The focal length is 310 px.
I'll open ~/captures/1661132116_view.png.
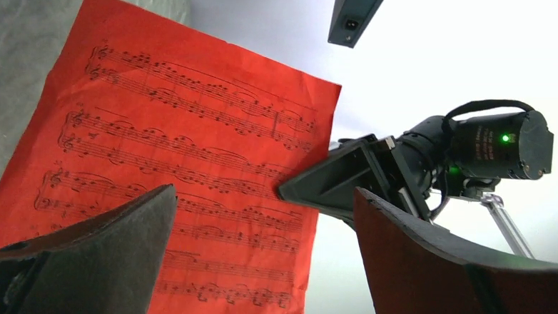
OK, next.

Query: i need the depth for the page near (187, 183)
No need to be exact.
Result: approximately 218 mm
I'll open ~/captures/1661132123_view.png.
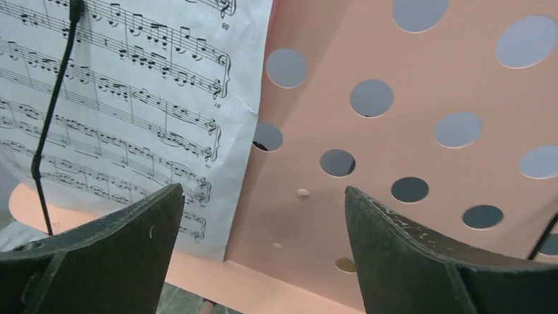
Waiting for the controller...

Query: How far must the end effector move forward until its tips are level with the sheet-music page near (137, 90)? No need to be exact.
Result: approximately 54 mm
